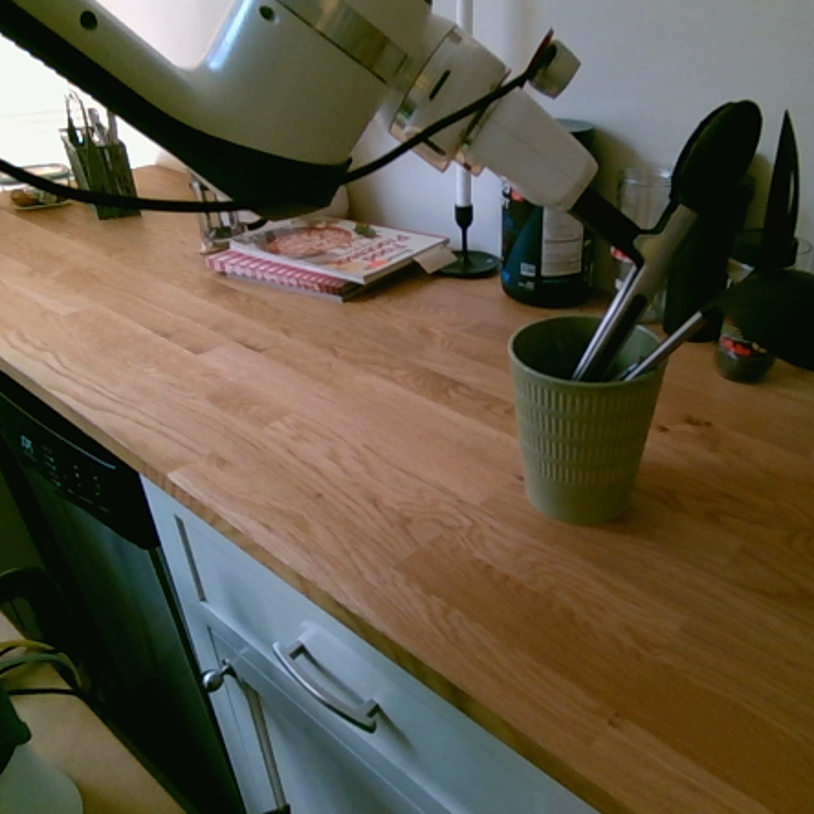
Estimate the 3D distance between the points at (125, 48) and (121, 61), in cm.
0.7
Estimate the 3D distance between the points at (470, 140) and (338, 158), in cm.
8.2
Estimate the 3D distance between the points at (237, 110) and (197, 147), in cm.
3.0
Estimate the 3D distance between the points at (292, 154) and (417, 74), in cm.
13.2
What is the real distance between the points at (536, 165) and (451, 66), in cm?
9.4
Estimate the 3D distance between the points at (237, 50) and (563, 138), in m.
0.19
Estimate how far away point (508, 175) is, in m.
0.44
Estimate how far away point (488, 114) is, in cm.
43.9
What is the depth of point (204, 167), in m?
0.40
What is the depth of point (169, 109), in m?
0.37
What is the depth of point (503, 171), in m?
0.44
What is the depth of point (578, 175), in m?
0.44
